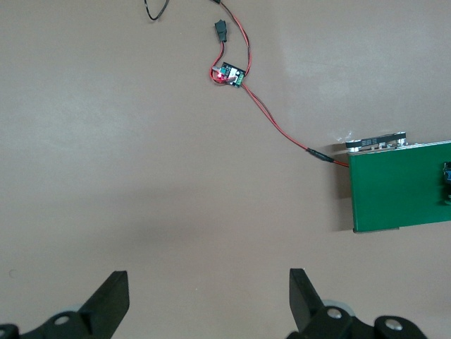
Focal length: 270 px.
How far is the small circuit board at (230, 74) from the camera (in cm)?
52.9
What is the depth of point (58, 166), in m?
0.599
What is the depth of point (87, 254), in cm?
63.0
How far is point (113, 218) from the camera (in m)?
0.613
